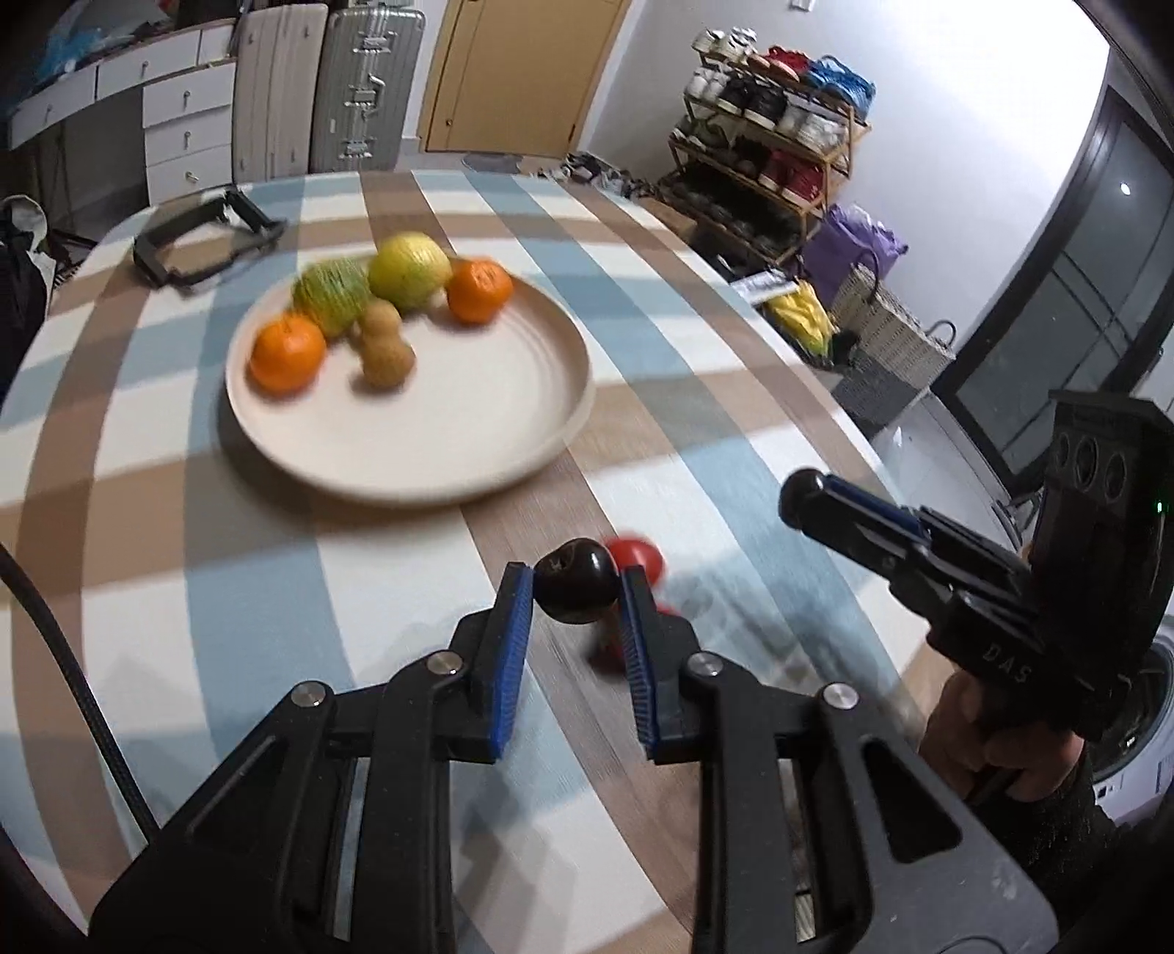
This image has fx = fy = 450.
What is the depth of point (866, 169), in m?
1.310
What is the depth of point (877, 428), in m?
1.242
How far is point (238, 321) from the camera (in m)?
0.255
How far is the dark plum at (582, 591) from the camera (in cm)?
13.6
